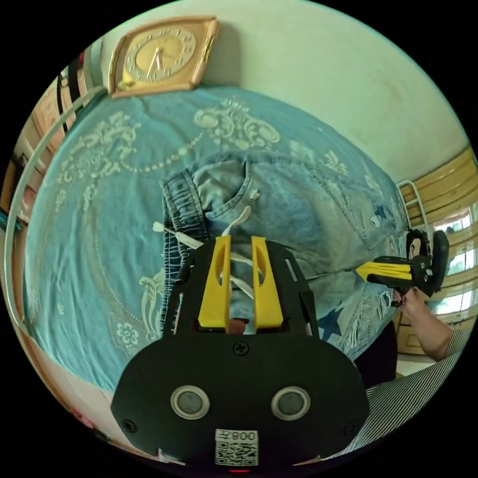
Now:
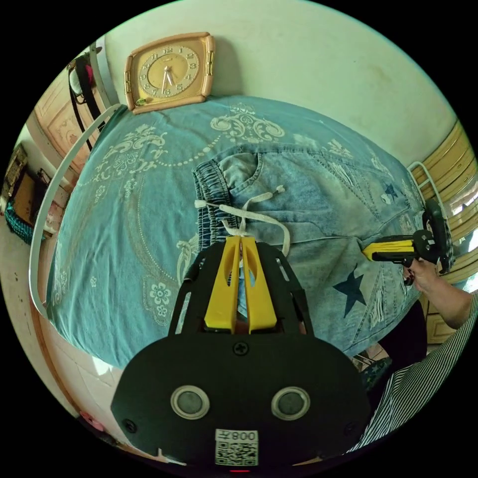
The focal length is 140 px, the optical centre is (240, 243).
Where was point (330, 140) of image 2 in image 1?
[327, 152]
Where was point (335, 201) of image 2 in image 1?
[327, 231]
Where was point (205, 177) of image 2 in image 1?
[174, 195]
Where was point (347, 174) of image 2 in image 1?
[342, 195]
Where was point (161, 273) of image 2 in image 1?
[125, 312]
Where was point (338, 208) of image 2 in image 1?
[328, 240]
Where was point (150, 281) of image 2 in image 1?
[115, 319]
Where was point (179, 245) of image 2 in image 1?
[143, 281]
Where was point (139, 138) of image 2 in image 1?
[110, 129]
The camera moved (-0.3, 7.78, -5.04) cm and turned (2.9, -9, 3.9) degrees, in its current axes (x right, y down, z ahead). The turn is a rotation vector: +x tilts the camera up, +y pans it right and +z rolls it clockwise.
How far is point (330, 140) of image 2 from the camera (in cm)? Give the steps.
Match in image 1: (327, 152)
Lens distortion: too large to triangulate
Estimated depth ≈ 43.3 cm
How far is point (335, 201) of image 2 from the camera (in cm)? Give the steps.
Match in image 1: (327, 231)
Lens distortion: too large to triangulate
Estimated depth ≈ 31.8 cm
